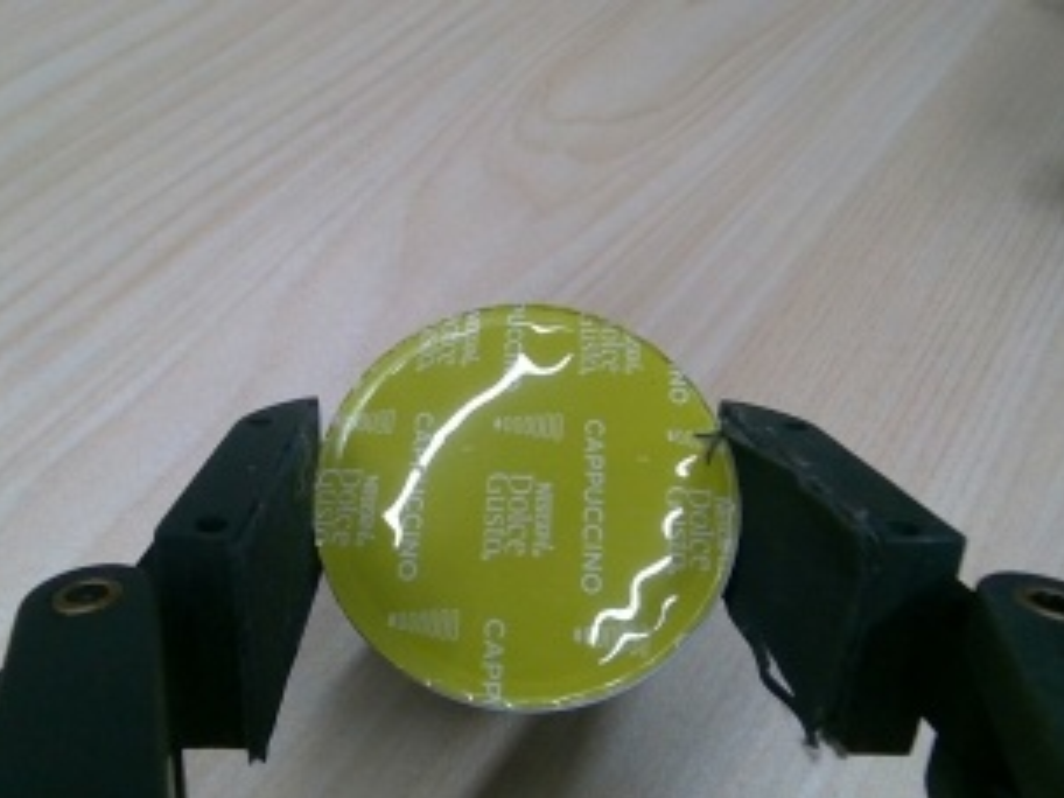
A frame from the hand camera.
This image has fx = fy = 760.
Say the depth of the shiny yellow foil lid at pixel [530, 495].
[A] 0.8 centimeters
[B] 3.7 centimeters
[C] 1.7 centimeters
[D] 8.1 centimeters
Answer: D
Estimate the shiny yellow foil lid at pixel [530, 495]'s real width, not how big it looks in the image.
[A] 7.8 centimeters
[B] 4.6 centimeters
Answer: B
